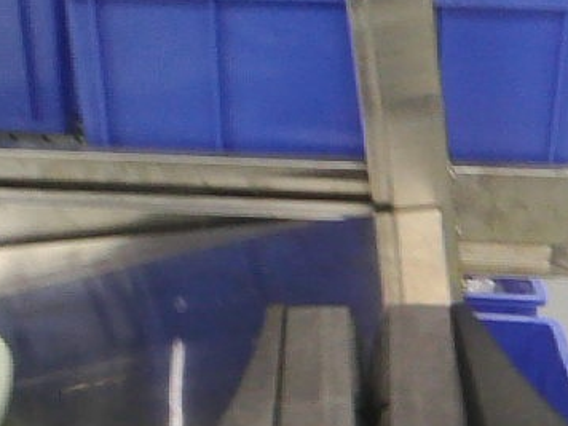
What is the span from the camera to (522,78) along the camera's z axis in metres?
0.617

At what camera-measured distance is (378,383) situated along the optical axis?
4.09 inches

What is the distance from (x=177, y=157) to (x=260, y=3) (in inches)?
5.92

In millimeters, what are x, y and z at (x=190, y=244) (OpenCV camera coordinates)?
(-75, 25, 657)

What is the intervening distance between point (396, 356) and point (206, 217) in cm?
58.0

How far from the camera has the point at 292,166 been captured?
673 millimetres

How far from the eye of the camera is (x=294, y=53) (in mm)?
644

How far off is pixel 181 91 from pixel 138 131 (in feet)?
0.178

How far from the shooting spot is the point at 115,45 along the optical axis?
664 millimetres

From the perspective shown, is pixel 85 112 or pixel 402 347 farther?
pixel 85 112

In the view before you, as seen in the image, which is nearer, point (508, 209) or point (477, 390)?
point (477, 390)

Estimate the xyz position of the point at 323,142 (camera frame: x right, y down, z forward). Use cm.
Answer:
(3.3, -6.0, 66.7)

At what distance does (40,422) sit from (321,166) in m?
0.311

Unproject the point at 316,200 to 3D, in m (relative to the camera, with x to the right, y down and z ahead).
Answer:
(0.028, -0.011, 0.679)

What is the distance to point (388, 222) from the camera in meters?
0.635

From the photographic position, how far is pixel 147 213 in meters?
0.688

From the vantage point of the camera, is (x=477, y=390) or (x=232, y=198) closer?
(x=477, y=390)

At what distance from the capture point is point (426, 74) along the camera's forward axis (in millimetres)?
586

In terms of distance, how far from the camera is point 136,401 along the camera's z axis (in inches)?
18.15

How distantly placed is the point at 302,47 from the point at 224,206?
0.150m

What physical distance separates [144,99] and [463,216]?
28.6 cm
